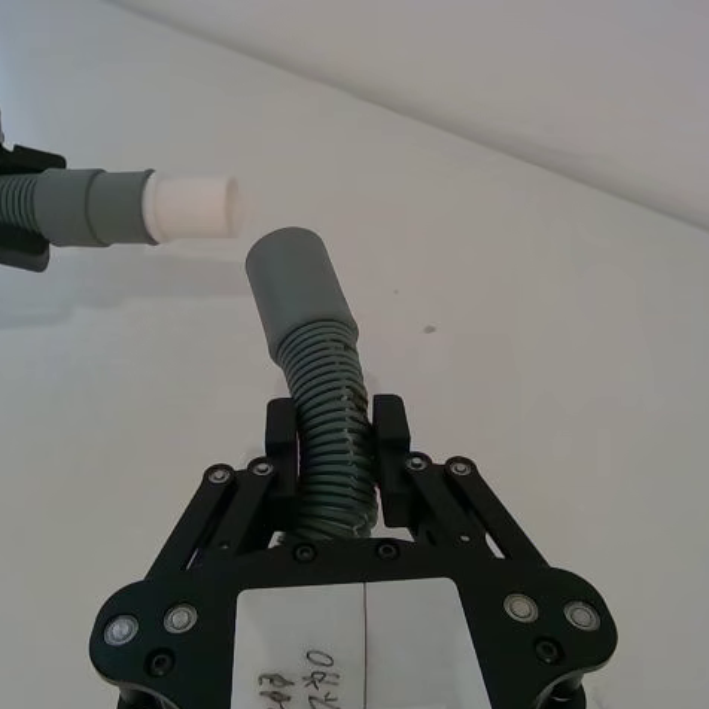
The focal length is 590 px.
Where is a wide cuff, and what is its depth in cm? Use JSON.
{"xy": [300, 289], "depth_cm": 17.3}
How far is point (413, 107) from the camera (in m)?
0.381
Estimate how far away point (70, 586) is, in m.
0.209
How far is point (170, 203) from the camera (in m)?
0.181
